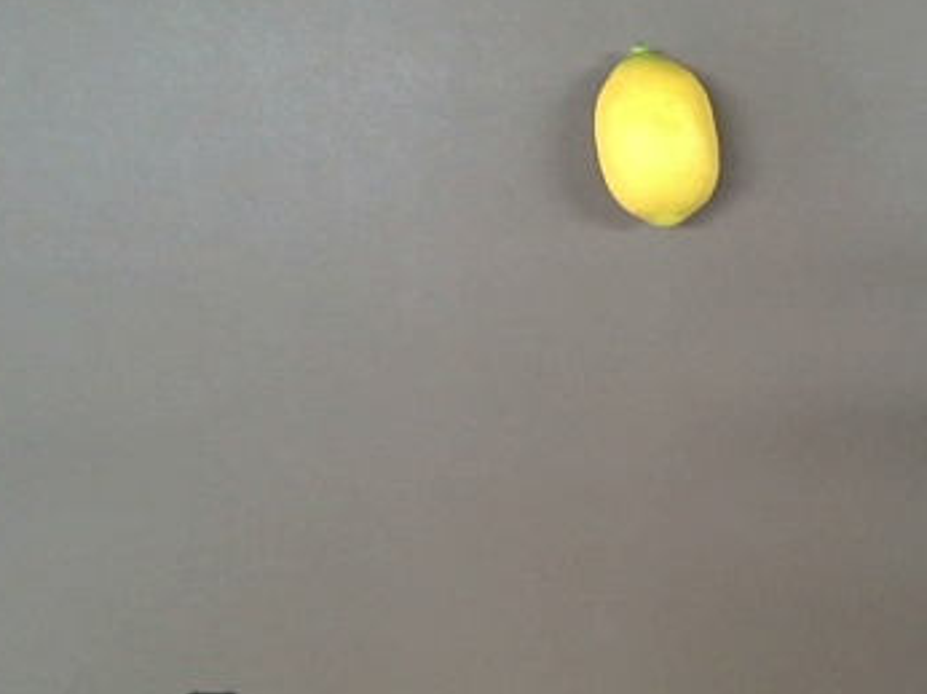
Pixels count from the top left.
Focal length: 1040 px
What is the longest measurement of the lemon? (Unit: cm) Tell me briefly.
9.2 cm, roughly.
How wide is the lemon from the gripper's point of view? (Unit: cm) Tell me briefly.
My estimate is 5.8 cm.
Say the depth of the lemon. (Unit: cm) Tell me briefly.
The lemon sits about 51.2 cm away.
